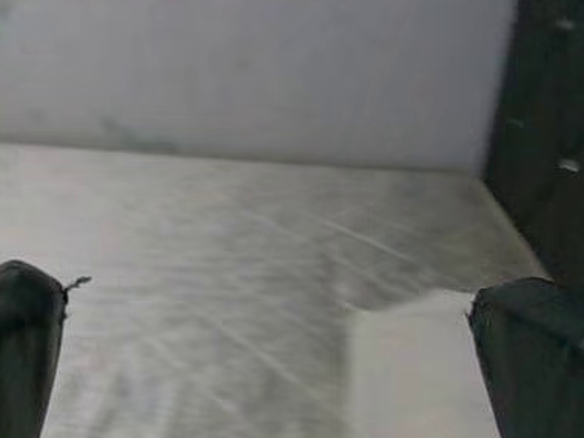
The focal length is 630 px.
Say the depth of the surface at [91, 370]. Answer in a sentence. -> Measured from the camera, the surface at [91, 370] is 71.4 cm away.
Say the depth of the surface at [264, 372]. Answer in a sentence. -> Measured from the camera, the surface at [264, 372] is 74.3 cm away.
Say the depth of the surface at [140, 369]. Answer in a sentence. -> Measured from the camera, the surface at [140, 369] is 72.6 cm away.
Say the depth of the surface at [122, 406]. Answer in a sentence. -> Measured from the camera, the surface at [122, 406] is 66.3 cm away.
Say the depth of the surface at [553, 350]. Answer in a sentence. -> Measured from the camera, the surface at [553, 350] is 8.1 cm away.
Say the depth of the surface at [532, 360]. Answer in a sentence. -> Measured from the camera, the surface at [532, 360] is 8.6 cm away.
